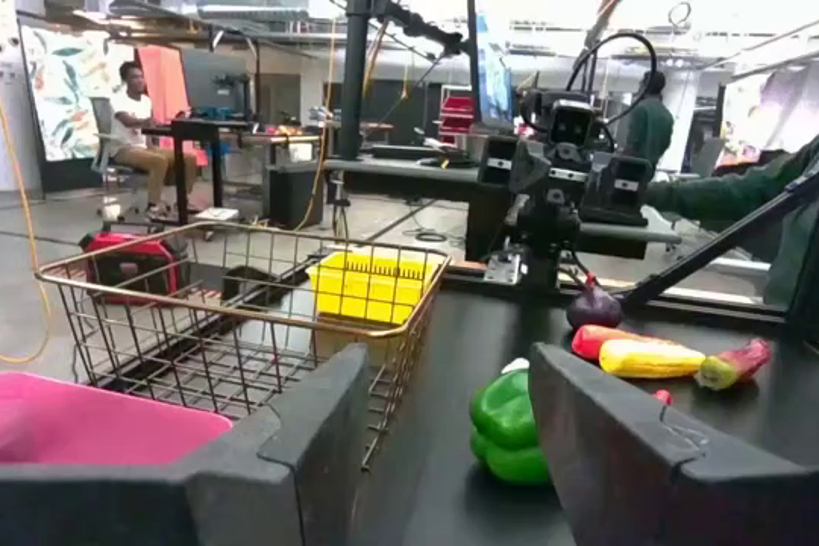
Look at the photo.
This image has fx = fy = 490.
> How far up or down in the gripper frame must the TCP shift to be aligned with the pink bin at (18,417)? Give it in inches. Roughly is fine. Write numbers in words.
Down: six inches
> Give the along-axis distance from the fingertip plane to the pink bin. Give it in inches. Roughly is fine. Write numbers in words.
Seven inches
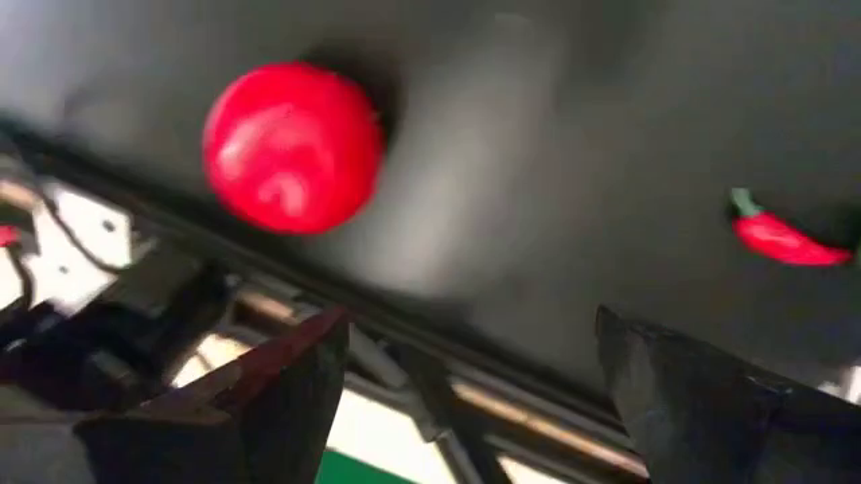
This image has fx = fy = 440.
> Give the along-axis distance from the fingertip plane to the red chilli at (770,237). Give it in inches. Roughly is fine. Write numbers in words.
Three inches
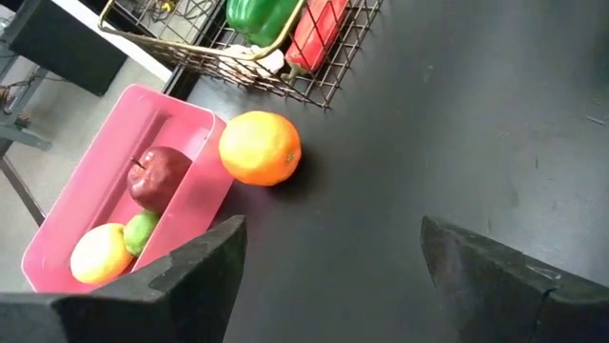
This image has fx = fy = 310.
> Give the along-axis distance from the fingertip plane to the green pepper. Give it in inches. Roughly is fine. Write numbers in words.
Eleven inches
